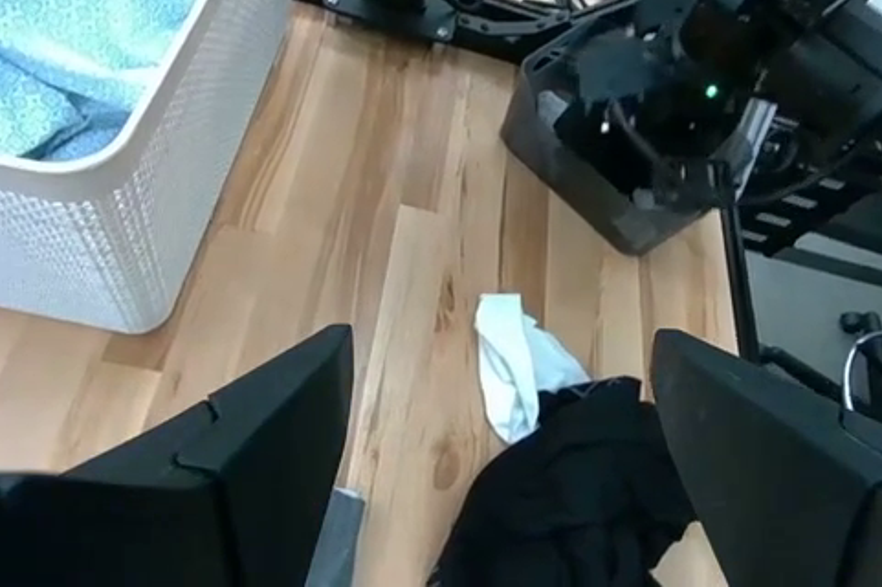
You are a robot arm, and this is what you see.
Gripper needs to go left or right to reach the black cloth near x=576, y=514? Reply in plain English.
To bring the tool in line with the black cloth near x=576, y=514, nudge it right.

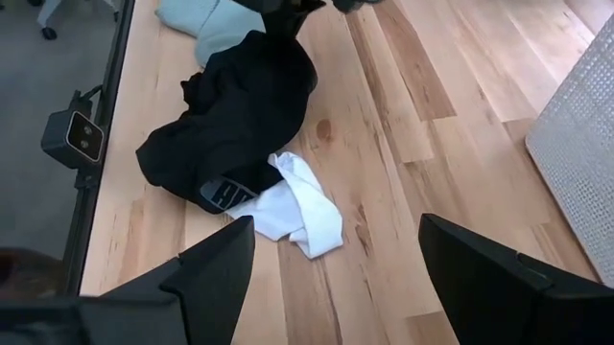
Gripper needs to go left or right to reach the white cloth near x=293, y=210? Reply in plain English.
To bring the tool in line with the white cloth near x=293, y=210, nudge it left.

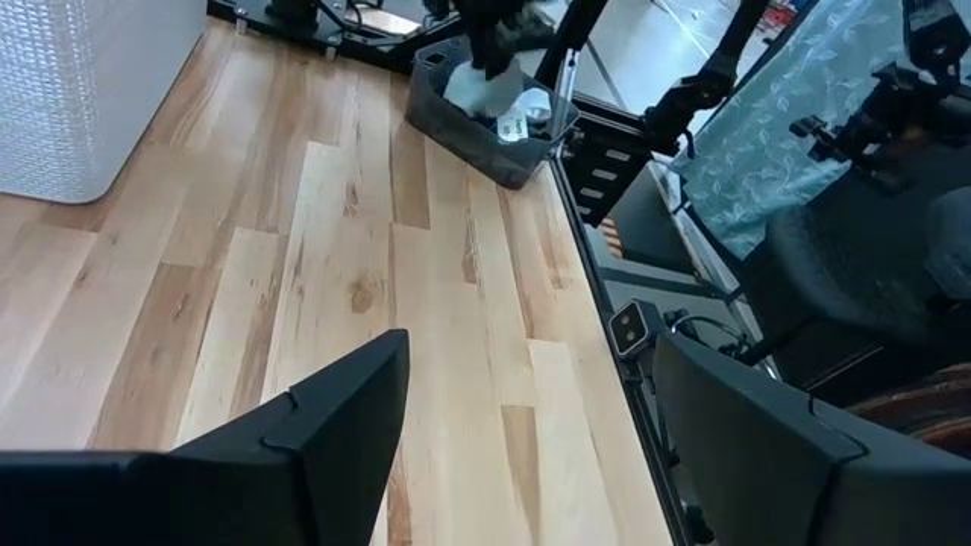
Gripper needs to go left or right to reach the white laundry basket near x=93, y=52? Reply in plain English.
To bring the tool in line with the white laundry basket near x=93, y=52, nudge it left.

